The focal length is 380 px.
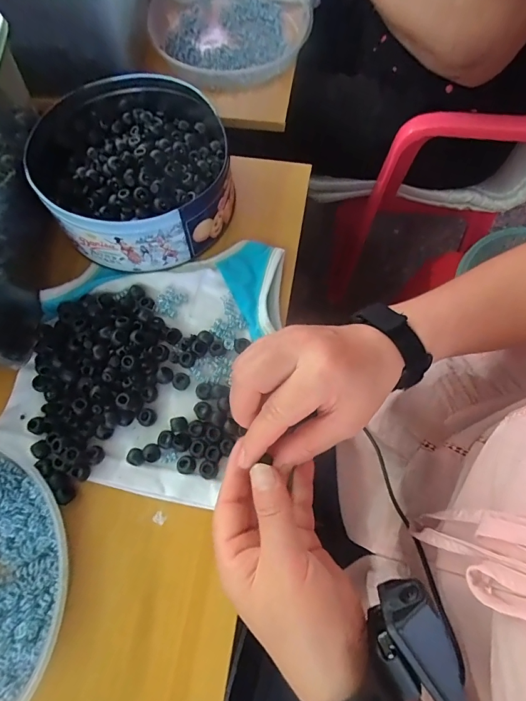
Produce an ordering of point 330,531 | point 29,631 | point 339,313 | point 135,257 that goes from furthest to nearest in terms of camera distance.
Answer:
point 339,313 → point 330,531 → point 135,257 → point 29,631

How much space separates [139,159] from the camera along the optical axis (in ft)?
1.208

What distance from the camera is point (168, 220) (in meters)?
0.335

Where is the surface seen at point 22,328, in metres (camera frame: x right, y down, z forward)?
(-0.227, -0.020, 0.361)

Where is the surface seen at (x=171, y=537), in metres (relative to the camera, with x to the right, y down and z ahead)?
(-0.077, 0.158, 0.323)

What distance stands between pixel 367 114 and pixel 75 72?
40.1 cm

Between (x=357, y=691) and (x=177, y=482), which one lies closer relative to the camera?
(x=357, y=691)

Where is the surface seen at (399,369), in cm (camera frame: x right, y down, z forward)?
(9.9, 1.4, 27.9)

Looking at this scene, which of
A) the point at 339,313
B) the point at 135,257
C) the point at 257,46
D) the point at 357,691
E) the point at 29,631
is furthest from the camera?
the point at 339,313

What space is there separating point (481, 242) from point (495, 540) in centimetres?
52.2

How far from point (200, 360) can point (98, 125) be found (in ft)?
0.941

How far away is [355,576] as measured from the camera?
380mm

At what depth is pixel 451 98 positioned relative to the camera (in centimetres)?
52.0

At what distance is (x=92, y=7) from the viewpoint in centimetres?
42.5

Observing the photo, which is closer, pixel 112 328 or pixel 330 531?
pixel 112 328

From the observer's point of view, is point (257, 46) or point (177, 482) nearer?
point (177, 482)

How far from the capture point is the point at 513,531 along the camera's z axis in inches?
8.28

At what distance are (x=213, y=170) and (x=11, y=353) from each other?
26.2 centimetres

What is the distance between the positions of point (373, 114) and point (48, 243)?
0.478 metres

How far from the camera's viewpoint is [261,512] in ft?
0.790

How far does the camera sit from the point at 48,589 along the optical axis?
11.13 inches

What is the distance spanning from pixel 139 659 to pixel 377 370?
27.6 centimetres

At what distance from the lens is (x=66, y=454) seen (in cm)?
31.2
